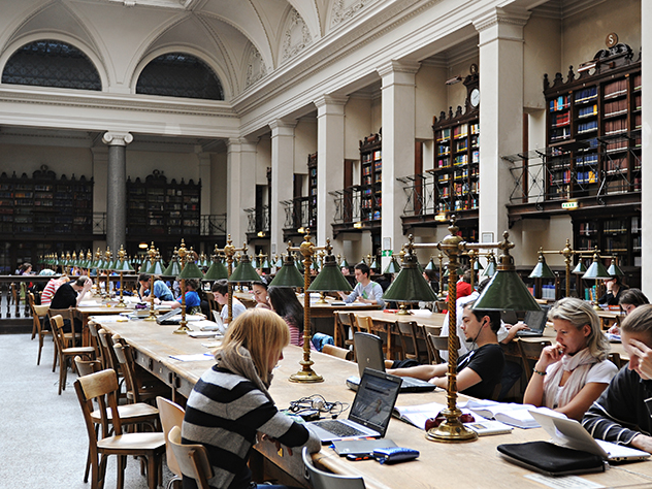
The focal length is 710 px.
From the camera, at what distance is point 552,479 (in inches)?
81.7

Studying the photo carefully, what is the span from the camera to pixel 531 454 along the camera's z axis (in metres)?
2.21

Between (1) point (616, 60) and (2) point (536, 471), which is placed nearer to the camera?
(2) point (536, 471)

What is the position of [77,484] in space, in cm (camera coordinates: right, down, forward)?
(-149, 144, 435)

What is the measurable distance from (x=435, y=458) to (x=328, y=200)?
14160 mm

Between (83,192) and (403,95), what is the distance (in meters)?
14.3

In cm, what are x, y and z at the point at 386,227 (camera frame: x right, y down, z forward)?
(117, -33, 1372)

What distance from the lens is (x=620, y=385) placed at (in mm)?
2610

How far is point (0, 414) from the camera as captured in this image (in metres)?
6.30

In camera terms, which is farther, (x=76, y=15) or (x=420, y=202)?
(x=76, y=15)

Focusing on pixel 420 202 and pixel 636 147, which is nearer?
pixel 636 147

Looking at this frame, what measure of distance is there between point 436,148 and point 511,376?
10464mm

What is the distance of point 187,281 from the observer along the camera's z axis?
9.14 metres

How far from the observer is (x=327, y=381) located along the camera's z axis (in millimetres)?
3703

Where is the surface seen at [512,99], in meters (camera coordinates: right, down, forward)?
(2.82, -2.20, 10.72)

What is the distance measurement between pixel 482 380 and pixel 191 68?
19.8m

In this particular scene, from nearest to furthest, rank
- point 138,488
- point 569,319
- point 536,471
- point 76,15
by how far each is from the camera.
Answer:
point 536,471 → point 569,319 → point 138,488 → point 76,15

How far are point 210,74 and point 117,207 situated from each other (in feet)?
16.2

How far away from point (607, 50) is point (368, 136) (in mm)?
7112

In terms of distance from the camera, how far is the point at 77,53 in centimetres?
2062

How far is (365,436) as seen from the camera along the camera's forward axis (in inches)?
99.7

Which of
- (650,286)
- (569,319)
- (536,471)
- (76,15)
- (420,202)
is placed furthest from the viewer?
(76,15)

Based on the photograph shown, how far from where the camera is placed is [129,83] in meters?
20.8
